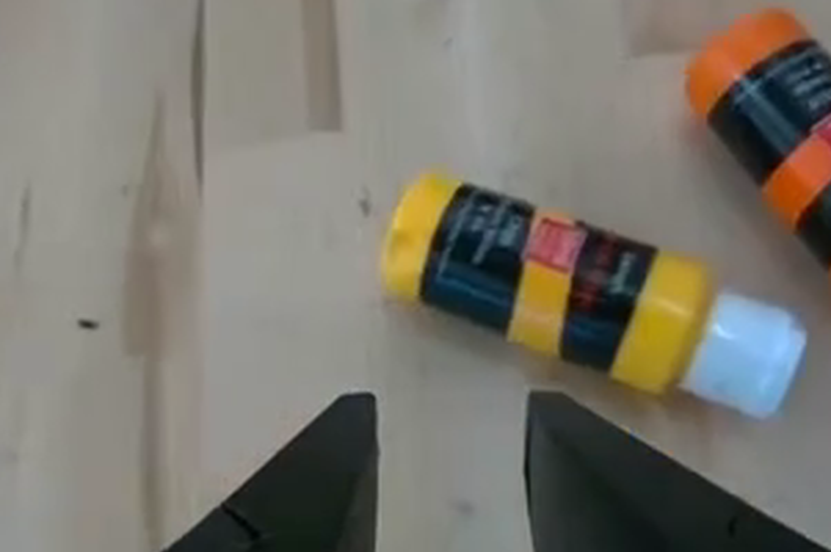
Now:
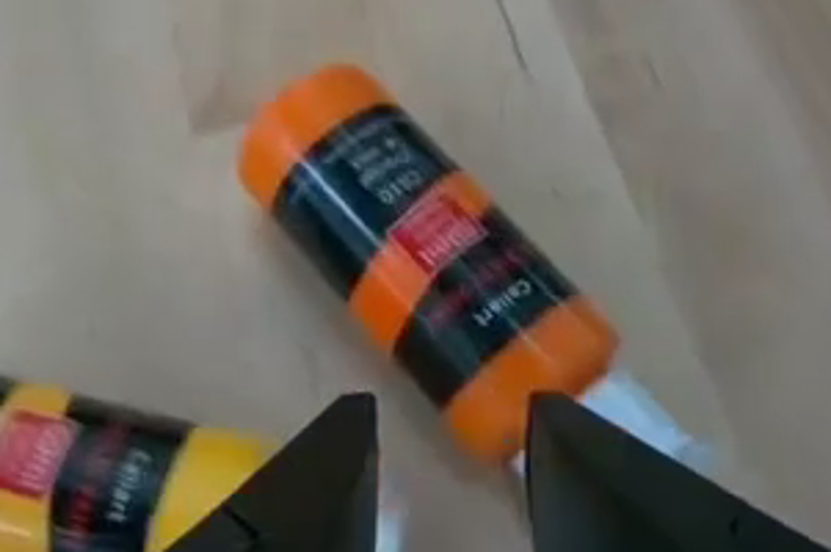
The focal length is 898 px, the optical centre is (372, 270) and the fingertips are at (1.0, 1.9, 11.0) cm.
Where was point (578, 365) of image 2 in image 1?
out of view
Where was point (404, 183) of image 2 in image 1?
[827, 96]
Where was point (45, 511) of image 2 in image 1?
[568, 284]
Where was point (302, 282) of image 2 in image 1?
[712, 171]
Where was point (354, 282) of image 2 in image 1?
[772, 167]
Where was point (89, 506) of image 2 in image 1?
[595, 288]
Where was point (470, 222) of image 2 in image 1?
out of view
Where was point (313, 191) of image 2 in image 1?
[746, 101]
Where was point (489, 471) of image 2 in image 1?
out of view
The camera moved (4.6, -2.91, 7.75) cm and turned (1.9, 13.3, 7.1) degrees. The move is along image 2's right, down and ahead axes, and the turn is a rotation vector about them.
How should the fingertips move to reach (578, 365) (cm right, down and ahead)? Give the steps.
Same point in image 1: out of view, so can't triangulate
Depth by eye ≈ 14.9 cm
Right of the camera = (x − centre x) × depth / focal length = (578 − 372) × 14.9 / 898 = 3.4 cm
Down from the camera = (y − centre y) × depth / focal length = (365 − 270) × 14.9 / 898 = 1.6 cm
From the fingertips = (right, down, depth) − fingertips = (3.4, 1.6, 14.9) − (1.0, 1.9, 11.0) = (2.4, -0.3, 3.9) cm
Is that point where the fingertips would close? no
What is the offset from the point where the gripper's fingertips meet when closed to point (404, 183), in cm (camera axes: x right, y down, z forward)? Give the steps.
Same point in image 1: (827, 96)
Lens distortion: small
With the camera's turn undone = (827, 96) rotated by (-1.9, -13.3, -7.1) degrees = (567, 101)
Shift in x = 567 − 404 = 163 px
Pixels from centre = 567 − 372 = 195 px
Depth = (focal length × move right − pixels from centre × move ahead) / shift = (898 × 4.6 − 195 × 7.75) / 163 = (4130.8 − 1511.25) / 163 = 2619.55 / 163 = 16.1 cm
Right of the camera = (x − centre x) × depth / focal length = (404 − 372) × 16.1 / 898 = 0.6 cm
Down from the camera = (y − centre y) × depth / focal length = (183 − 270) × 16.1 / 898 = -1.6 cm
From the fingertips = (right, down, depth) − fingertips = (0.6, -1.6, 16.1) − (1.0, 1.9, 11.0) = (-0.4, -3.5, 5.1) cm
Is that point where the fingertips would close? no
